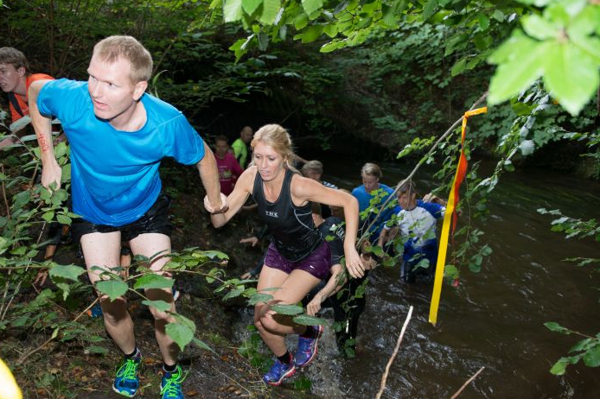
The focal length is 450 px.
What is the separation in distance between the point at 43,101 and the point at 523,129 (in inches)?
113

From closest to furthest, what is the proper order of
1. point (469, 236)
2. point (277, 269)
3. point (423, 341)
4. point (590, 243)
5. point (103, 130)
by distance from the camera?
point (103, 130), point (469, 236), point (277, 269), point (423, 341), point (590, 243)

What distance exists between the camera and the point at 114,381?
3193 millimetres

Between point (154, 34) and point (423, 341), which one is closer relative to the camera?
point (423, 341)

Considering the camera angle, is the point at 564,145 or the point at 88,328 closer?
the point at 88,328

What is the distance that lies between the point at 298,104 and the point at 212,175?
10.7 m

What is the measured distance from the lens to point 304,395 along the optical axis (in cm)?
420

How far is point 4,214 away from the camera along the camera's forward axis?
197 inches

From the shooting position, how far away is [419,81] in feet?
56.5

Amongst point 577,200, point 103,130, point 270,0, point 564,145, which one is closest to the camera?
point 270,0

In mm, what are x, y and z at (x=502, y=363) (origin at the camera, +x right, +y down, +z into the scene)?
(2422, 1965, 5460)

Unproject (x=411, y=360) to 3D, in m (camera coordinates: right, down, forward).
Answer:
(1.33, 1.93, 5.40)

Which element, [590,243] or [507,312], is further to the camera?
[590,243]

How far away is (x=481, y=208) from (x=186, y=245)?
426 cm

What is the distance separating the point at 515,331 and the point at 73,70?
7446 millimetres

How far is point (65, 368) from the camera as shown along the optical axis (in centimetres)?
314

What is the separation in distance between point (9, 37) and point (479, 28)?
719 cm

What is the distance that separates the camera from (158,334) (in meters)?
3.06

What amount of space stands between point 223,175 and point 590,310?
20.0 feet

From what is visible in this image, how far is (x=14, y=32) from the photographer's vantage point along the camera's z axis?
7.42 m

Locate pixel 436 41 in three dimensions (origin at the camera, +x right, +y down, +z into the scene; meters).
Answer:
(4.06, -4.71, 13.84)

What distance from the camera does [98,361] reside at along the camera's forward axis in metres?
3.39

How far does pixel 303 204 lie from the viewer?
154 inches
